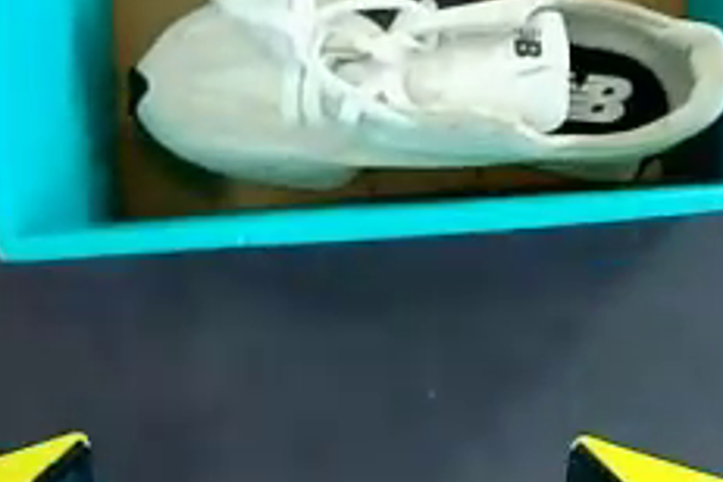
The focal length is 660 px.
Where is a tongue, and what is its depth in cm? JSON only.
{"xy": [508, 73], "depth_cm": 25.7}
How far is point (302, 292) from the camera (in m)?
0.378
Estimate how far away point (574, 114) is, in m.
0.320
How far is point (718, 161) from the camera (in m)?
0.344
